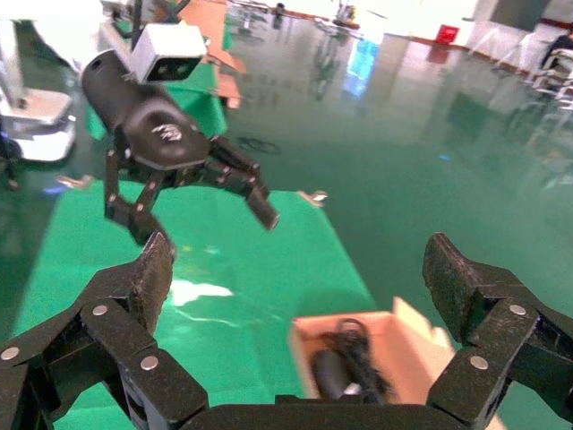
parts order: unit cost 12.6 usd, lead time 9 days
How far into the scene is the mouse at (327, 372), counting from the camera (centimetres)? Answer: The depth is 54.5 cm.
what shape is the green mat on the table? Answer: roughly rectangular
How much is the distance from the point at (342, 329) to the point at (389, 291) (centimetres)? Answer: I get 108.6 cm.
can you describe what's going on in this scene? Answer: a black robot gripper reaches in from the bottom of the view over a green surface, with another dark robotic arm and gripper on the far side. an open cardboard box with dark cabled items in it sits near the bottom. behind that there's a big shiny green floor with some blurry furniture far away.
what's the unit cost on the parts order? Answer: the unit cost is 12.6 usd.
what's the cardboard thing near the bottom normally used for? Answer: holding or packing things
